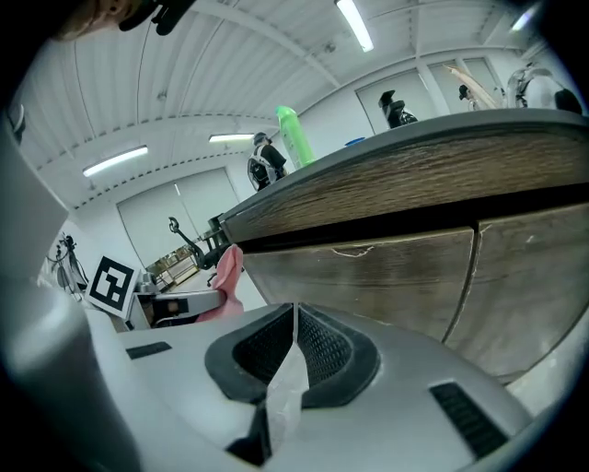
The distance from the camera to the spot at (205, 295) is 6.7 in.
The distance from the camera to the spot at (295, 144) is 12.4 in.
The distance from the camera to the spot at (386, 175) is 3.8 in.
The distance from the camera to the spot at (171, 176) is 117.1 in.
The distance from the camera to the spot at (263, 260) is 9.9 in.
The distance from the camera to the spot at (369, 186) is 4.3 in.
